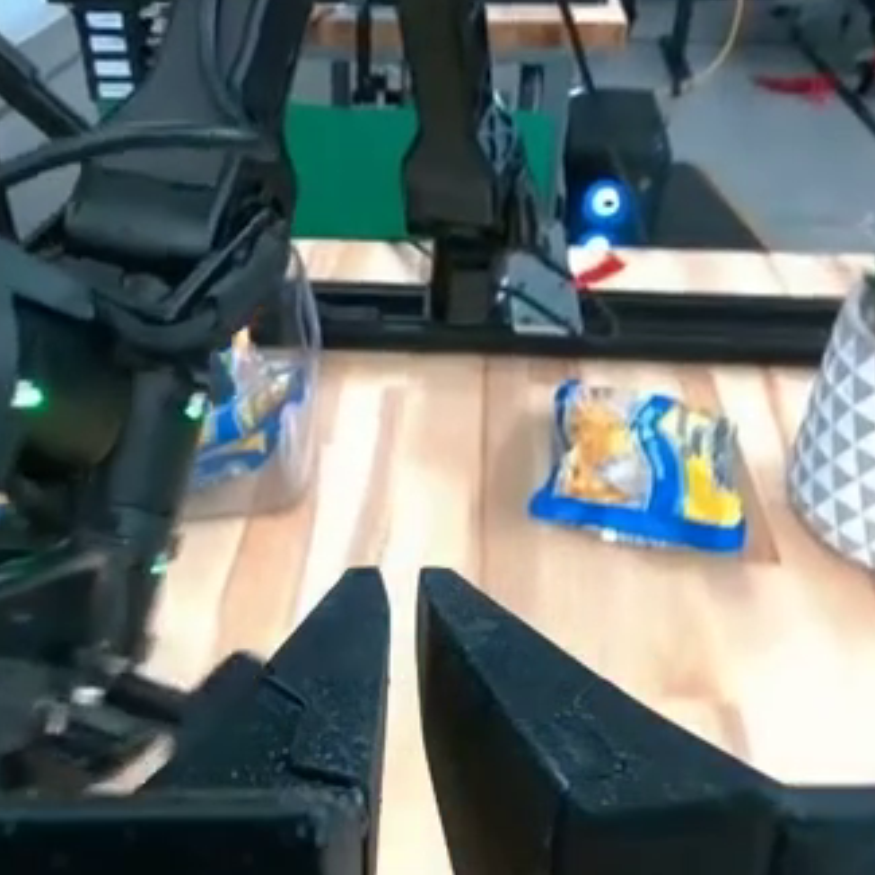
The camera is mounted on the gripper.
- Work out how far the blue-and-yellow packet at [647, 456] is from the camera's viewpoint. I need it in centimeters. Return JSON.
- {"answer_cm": 49.8}
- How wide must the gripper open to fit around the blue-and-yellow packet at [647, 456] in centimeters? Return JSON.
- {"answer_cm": 9.8}
